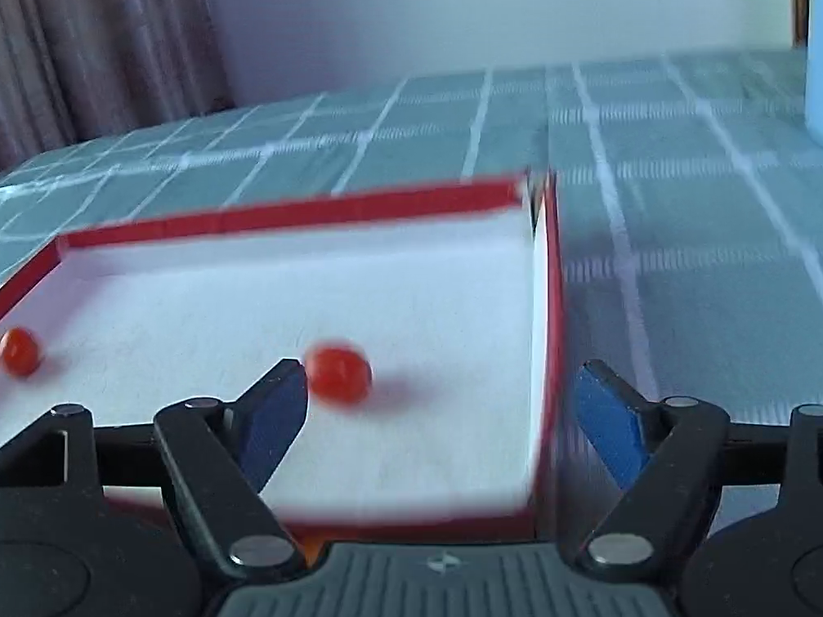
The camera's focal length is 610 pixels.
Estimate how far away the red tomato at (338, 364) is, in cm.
24.0
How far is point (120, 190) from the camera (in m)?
0.512
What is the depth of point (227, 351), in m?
0.274
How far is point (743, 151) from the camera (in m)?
0.372
